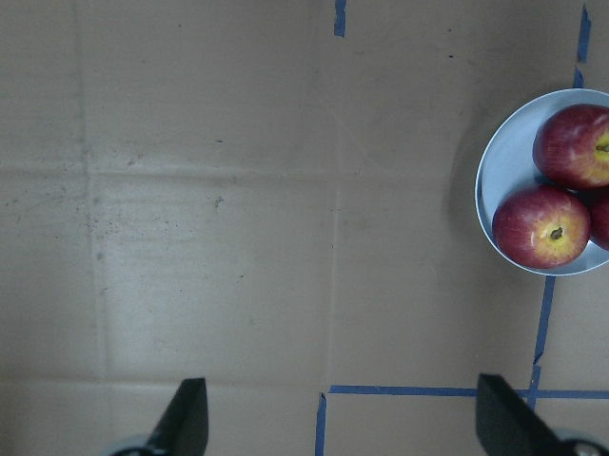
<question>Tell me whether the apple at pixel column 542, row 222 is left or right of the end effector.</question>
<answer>Right</answer>
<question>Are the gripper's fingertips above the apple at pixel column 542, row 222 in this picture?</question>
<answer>No</answer>
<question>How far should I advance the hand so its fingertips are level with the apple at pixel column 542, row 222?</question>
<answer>23.2 cm</answer>
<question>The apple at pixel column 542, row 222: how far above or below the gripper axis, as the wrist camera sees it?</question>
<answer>Up 4.2 cm</answer>
